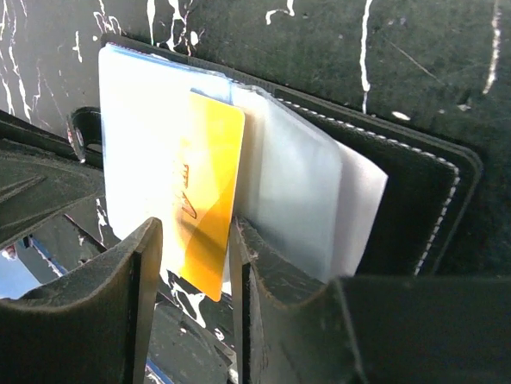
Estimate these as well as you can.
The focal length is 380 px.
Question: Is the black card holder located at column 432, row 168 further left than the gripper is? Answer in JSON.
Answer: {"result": false}

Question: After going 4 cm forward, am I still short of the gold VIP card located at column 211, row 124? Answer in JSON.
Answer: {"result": false}

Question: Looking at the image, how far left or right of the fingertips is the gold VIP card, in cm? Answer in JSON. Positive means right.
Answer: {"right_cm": 0.7}

